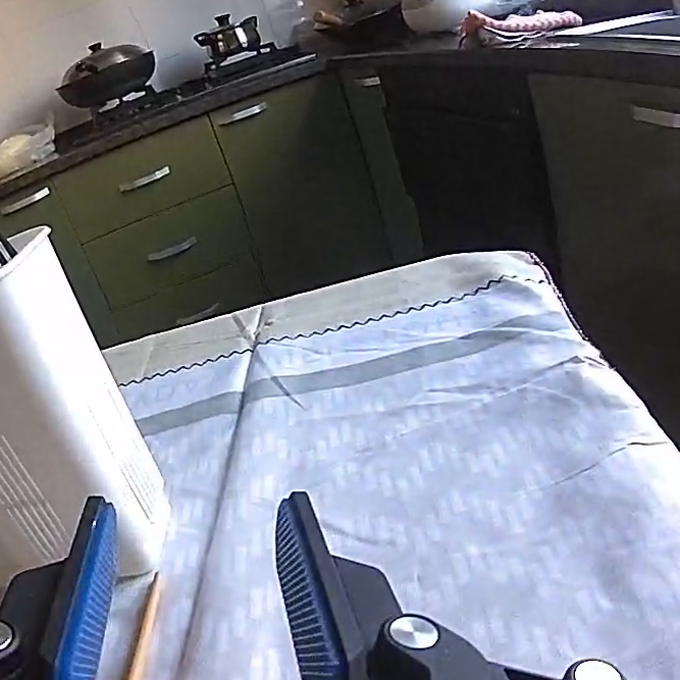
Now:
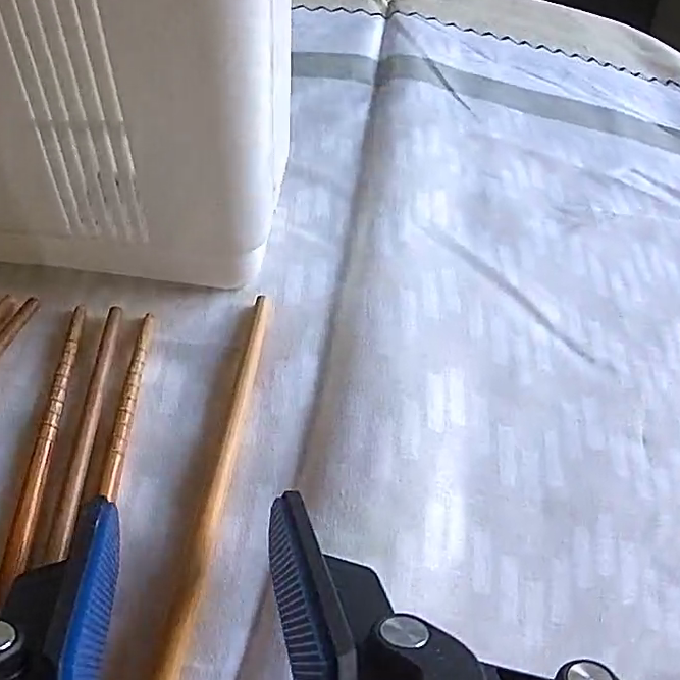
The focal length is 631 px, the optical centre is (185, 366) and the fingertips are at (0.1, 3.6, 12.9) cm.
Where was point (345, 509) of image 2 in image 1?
[200, 672]
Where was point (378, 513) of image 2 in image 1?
[220, 670]
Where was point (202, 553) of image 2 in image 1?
out of view
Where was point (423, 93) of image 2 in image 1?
[266, 407]
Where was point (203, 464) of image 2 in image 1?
[126, 670]
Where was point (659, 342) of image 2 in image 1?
[434, 509]
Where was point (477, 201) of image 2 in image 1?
[296, 471]
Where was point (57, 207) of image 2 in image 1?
[32, 547]
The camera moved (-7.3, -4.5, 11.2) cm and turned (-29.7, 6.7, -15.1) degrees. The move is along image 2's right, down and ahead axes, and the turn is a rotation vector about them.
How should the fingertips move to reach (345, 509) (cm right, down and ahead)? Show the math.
Match in image 1: (200, 672)
Lens distortion: large, but it mostly cancels out here
Without the rotation = (200, 672) rotated by (29.7, -6.7, 15.1) degrees = (95, 313)
Disparity in x = 95 - 345 = -250 px
Pixels from centre = 95 - 185 = -90 px
Depth = (focal length · move right - pixels from centre · move ahead) / disparity = (631 · (-7.3) - (-90) · 11.2) / (-250) = (-4606.3 - (-1008)) / (-250) = -3598.3 / (-250) = 14.4 cm
Right of the camera ≈ 3.8 cm
Down from the camera ≈ 3.4 cm
From the fingertips = (right, down, depth) - fingertips = (3.8, 3.4, 14.4) - (0.1, 3.6, 12.9) = (3.7, -0.2, 1.5) cm
Between the fingers? maybe
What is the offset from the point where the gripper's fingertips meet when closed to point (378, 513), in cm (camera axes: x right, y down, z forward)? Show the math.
Match in image 1: (220, 670)
Lens distortion: large, but it mostly cancels out here
Without the rotation = (220, 670) rotated by (29.7, -6.7, 15.1) degrees = (114, 315)
Disparity in x = 114 - 378 = -264 px
Pixels from centre = 114 - 185 = -71 px
Depth = (focal length · move right - pixels from centre · move ahead) / disparity = (631 · (-7.3) - (-71) · 11.2) / (-264) = (-4606.3 - (-795.2)) / (-264) = -3811.1 / (-264) = 14.4 cm
Right of the camera ≈ 4.7 cm
Down from the camera ≈ 3.6 cm
From the fingertips = (right, down, depth) - fingertips = (4.7, 3.6, 14.4) - (0.1, 3.6, 12.9) = (4.6, 0.0, 1.5) cm
Between the fingers? no
